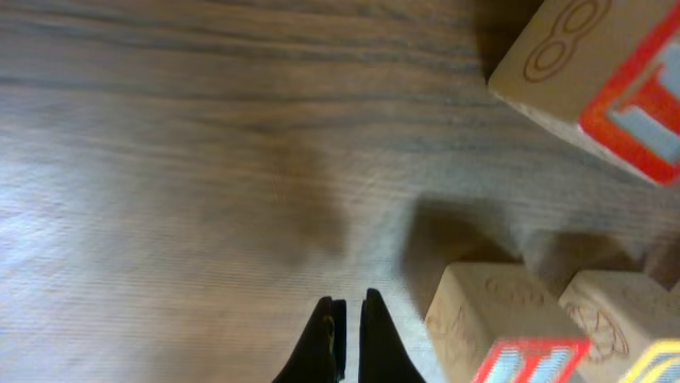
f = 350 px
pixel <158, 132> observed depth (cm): 8
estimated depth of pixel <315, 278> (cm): 11
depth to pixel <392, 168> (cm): 9
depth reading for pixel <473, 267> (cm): 11
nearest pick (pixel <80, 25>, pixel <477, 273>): pixel <80, 25>
